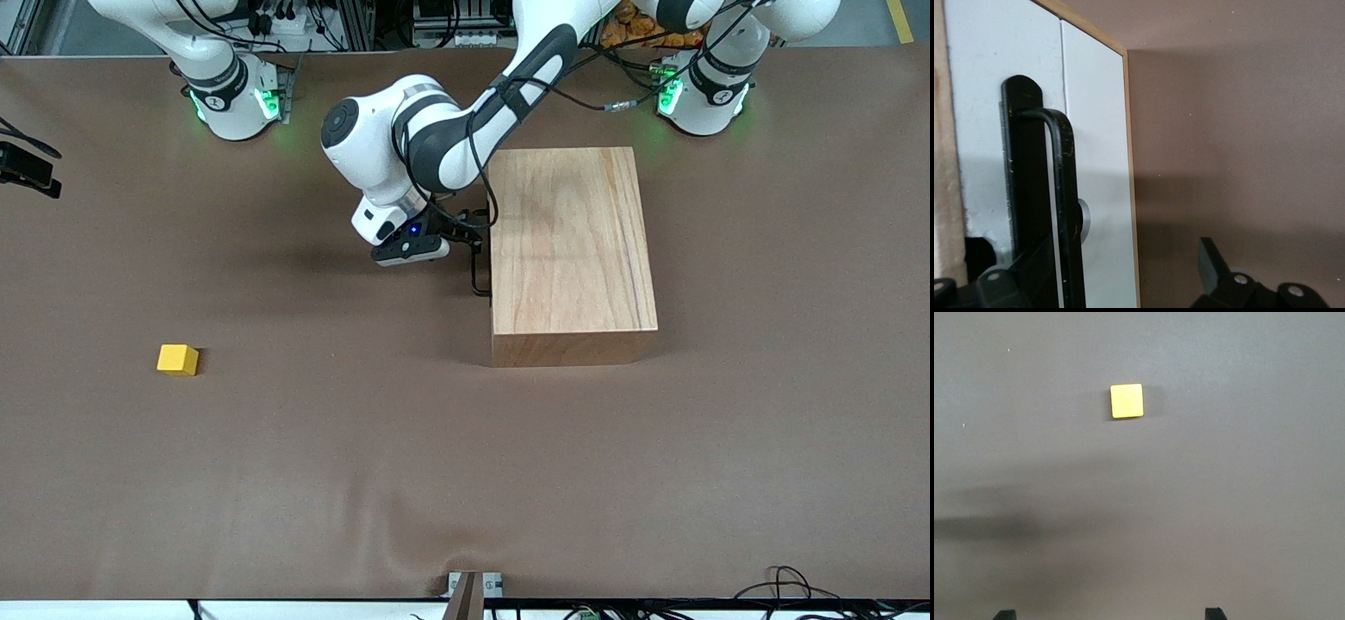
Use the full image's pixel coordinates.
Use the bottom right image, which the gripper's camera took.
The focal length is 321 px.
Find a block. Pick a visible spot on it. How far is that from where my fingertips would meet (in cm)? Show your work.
Where the fingertips would meet: pixel (1111, 613), depth ≈ 16.4 cm
Block: pixel (1126, 400), depth ≈ 51.8 cm
Forward = object depth - fingertip depth = 51.8 - 16.4 = 35.4 cm
Right of the fingertips ≈ 0.1 cm
Down from the fingertips ≈ -21.6 cm
Distance = √(forward² + right² + down²) = √(35.4² + 0.1² + (-21.6)²) = 41.5 cm
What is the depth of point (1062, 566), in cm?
64.4
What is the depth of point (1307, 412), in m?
0.557
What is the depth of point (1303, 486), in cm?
59.4
